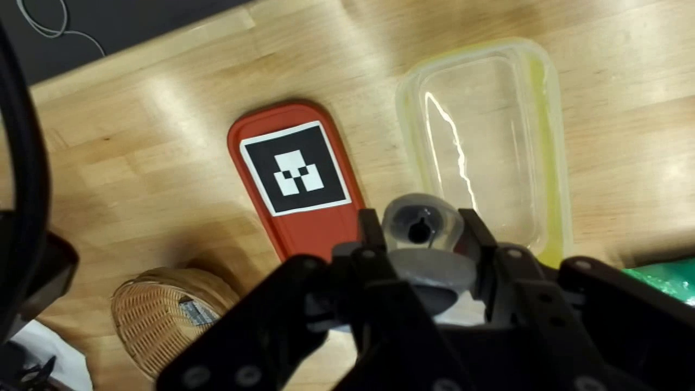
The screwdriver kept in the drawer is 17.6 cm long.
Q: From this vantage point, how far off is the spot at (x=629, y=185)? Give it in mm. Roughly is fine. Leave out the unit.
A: 367
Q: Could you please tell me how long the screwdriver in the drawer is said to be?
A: 17.6 cm
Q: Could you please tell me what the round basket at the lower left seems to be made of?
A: Woven wicker
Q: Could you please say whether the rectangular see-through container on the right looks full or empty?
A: It looks empty
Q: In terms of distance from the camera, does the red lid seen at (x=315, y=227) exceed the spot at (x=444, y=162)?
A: yes
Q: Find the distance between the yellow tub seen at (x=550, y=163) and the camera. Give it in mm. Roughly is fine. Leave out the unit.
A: 370
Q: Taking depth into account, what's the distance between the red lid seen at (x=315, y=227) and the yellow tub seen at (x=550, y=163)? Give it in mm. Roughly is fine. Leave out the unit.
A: 248
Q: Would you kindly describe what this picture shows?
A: A black gripper is seen over a light wooden surface with a red object bearing a black-and-white printed square, a clear rectangular container with a yellowish edge, and a small round basket.
